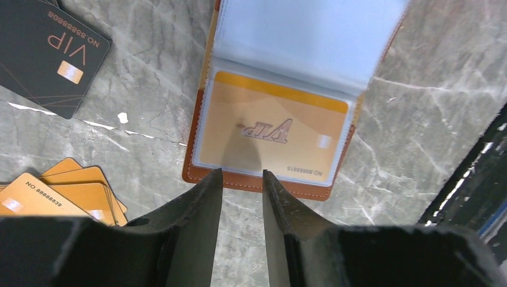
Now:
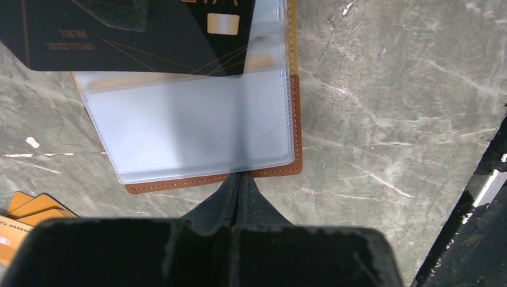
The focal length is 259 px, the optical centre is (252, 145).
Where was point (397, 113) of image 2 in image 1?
[392, 170]
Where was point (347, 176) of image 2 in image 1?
[347, 206]
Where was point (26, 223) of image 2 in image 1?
[57, 192]
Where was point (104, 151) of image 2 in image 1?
[183, 142]
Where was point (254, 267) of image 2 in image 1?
on the gripper
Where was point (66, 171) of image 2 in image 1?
[134, 150]
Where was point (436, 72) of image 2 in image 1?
[418, 150]
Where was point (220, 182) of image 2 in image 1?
[261, 191]
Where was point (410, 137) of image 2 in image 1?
[393, 187]
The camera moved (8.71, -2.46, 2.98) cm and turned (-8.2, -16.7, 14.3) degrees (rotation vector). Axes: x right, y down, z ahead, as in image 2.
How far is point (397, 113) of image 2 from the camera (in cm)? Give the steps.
Same point in image 1: (392, 170)
Lens distortion: small
Corrected for the turn = (392, 170) rotated by (8.2, 16.7, -14.3) degrees = (510, 79)
Shift in x = 510 - 397 = 113 px
Pixels from centre = 510 - 252 = 258 px
Depth = (focal length * move right - pixels from centre * move ahead) / shift = (259 * 8.71 - 258 * 2.98) / 113 = (2255.89 - 768.84) / 113 = 1487.05 / 113 = 13.2 cm
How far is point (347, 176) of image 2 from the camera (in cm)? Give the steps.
Same point in image 1: (347, 206)
Lens distortion: small
Corrected for the turn = (347, 206) rotated by (8.2, 16.7, -14.3) degrees = (453, 136)
Shift in x = 453 - 347 = 106 px
Pixels from centre = 453 - 252 = 201 px
Depth = (focal length * move right - pixels from centre * move ahead) / shift = (259 * 8.71 - 201 * 2.98) / 106 = (2255.89 - 598.98) / 106 = 1656.91 / 106 = 15.6 cm
